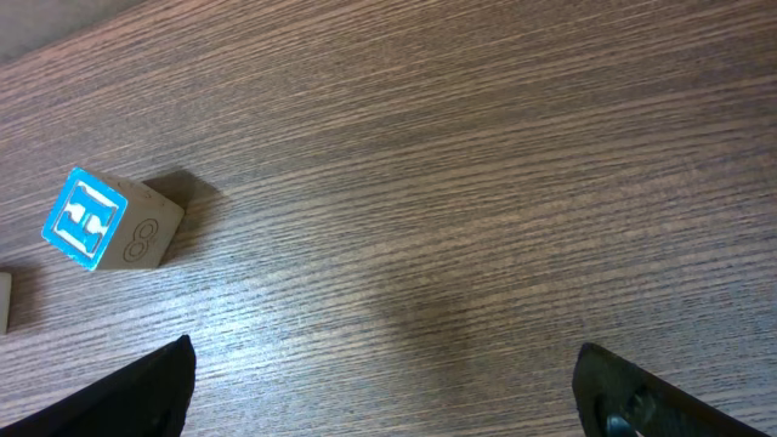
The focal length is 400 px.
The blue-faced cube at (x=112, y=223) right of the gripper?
Nope

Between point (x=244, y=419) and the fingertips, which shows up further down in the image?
Point (x=244, y=419) is further down in the image.

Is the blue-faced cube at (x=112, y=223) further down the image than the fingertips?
Nope.

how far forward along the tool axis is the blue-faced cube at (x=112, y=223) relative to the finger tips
The forward distance from the fingertips along the gripper's axis to the blue-faced cube at (x=112, y=223) is 0.055 m.

